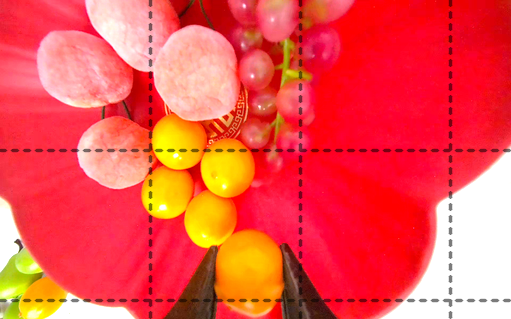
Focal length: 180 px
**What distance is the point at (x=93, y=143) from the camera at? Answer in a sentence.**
The depth is 9.5 cm.

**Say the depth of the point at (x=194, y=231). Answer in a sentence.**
The depth is 10.7 cm.

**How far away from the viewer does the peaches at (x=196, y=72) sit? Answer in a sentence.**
Its depth is about 7.8 cm.

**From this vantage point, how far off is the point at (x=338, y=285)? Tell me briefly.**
Close to 8.4 cm.

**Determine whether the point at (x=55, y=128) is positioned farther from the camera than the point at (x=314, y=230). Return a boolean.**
True

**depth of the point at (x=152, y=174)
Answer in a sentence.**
The point at (x=152, y=174) sits about 11.2 cm away.

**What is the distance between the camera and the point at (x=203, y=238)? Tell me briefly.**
10.6 cm or so.

